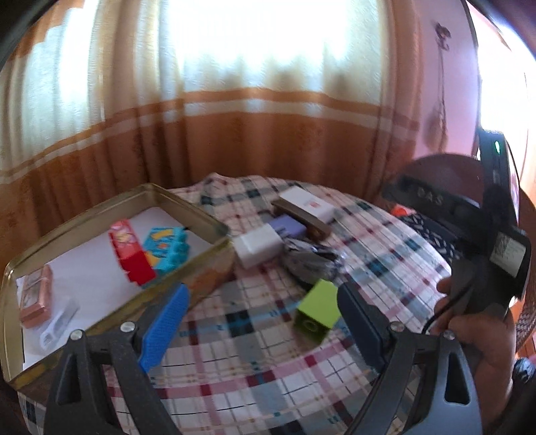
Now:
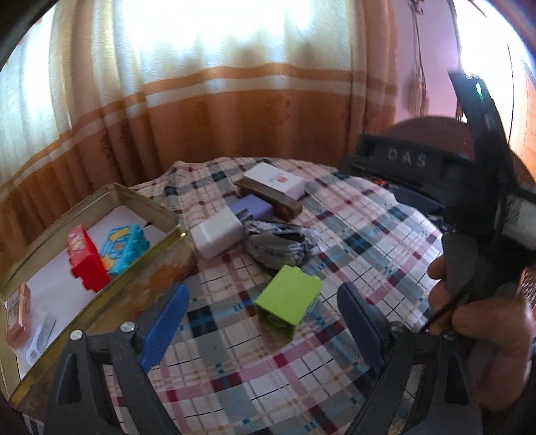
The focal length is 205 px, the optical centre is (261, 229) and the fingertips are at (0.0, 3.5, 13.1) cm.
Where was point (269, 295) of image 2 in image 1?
[309, 303]
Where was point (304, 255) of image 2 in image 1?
[334, 272]
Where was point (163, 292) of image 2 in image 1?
[202, 294]
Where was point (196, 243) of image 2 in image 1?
[238, 253]
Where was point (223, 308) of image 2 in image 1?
[260, 313]
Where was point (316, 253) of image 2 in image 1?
[342, 272]
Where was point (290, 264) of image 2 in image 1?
[324, 279]
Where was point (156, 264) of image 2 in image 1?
[203, 267]
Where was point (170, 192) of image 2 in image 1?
[205, 202]
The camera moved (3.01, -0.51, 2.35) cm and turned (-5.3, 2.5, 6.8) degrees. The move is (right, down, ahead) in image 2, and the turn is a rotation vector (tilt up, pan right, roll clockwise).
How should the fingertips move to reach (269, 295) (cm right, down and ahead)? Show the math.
In image 1: (309, 303)
Lens distortion: too large to triangulate
Estimated depth ≈ 12.9 cm
Right of the camera = (x - centre x) * depth / focal length = (269 - 261) * 12.9 / 205 = 0.5 cm
Down from the camera = (y - centre y) * depth / focal length = (295 - 229) * 12.9 / 205 = 4.2 cm
From the fingertips = (right, down, depth) - fingertips = (0.5, 4.2, 12.9) - (0.0, 3.5, 13.1) = (0.5, 0.7, -0.2) cm
Between the fingers? yes
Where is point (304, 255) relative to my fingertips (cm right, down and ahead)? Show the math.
In image 1: (334, 272)
Lens distortion: too large to triangulate
Estimated depth ≈ 16.6 cm
Right of the camera = (x - centre x) * depth / focal length = (304 - 261) * 16.6 / 205 = 3.5 cm
Down from the camera = (y - centre y) * depth / focal length = (255 - 229) * 16.6 / 205 = 2.1 cm
From the fingertips = (right, down, depth) - fingertips = (3.5, 2.1, 16.6) - (0.0, 3.5, 13.1) = (3.5, -1.4, 3.5) cm
Between the fingers? no
